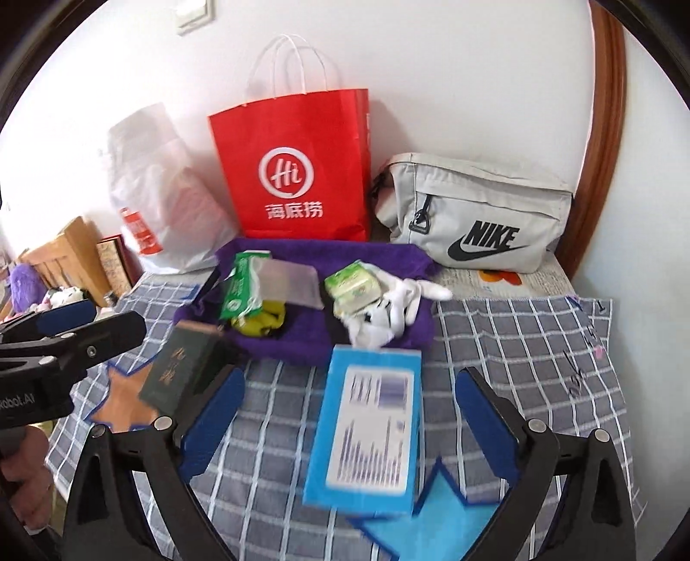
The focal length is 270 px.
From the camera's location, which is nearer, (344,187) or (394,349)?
(394,349)

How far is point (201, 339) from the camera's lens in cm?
27.3

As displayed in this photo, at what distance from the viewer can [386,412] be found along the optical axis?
8.44 inches

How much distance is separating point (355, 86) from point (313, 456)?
520mm

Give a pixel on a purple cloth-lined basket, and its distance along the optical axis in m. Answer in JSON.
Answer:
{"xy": [388, 341], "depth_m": 0.286}

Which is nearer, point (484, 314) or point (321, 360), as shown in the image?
point (321, 360)

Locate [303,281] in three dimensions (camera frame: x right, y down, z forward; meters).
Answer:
(-0.069, -0.018, 0.384)

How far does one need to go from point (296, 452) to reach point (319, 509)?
0.221 feet

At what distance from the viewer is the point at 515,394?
0.856ft

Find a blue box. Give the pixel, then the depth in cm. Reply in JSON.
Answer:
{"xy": [367, 427], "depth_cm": 20.6}

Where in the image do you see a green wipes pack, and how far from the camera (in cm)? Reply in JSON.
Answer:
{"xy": [242, 289], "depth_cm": 34.0}

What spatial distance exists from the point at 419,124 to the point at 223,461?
1.904 feet

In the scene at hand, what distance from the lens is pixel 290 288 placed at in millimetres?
359

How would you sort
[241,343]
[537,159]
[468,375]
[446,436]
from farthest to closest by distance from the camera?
[537,159], [241,343], [446,436], [468,375]

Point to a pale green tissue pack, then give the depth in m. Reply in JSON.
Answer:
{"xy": [354, 287], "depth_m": 0.334}

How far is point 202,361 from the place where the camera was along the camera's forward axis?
0.257m

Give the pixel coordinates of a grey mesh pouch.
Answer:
[289, 283]

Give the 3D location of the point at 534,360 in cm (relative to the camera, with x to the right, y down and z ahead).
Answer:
(25.3, 9.2, 29.3)

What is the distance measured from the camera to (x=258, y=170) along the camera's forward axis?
36.3 centimetres

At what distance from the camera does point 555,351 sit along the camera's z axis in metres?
0.296

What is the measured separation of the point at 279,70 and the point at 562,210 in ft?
1.823

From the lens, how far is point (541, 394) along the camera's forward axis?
254 millimetres
